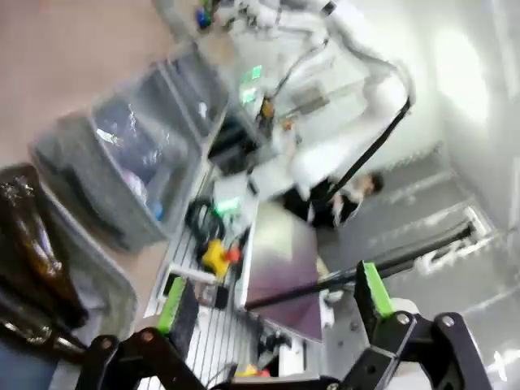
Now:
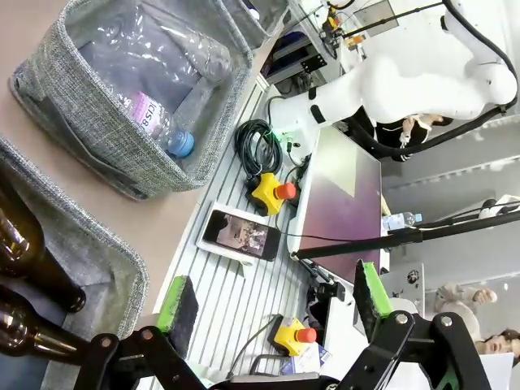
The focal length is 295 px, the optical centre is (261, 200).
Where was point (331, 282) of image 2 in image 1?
[278, 333]
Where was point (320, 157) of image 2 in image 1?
[258, 227]
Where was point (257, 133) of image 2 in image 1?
[205, 206]
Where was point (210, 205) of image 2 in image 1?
[167, 266]
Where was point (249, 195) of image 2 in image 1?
[199, 259]
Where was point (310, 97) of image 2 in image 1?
[248, 174]
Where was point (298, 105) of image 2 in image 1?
[238, 180]
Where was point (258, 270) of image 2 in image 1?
[211, 323]
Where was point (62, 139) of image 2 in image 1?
[72, 198]
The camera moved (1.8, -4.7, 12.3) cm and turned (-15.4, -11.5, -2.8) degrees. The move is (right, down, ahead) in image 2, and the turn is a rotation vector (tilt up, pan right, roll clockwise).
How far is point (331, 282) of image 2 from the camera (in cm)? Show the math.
In image 1: (278, 333)
Lens distortion: too large to triangulate
Estimated depth ≈ 80.4 cm
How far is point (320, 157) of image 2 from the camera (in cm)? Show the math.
In image 1: (258, 227)
Lens distortion: small
Corrected for the turn = (258, 227) rotated by (15.4, 11.5, 2.8) degrees = (319, 148)
Disparity in y = 148 − 157 = -9 px, too small to triangulate
Estimated depth ≈ 97.3 cm
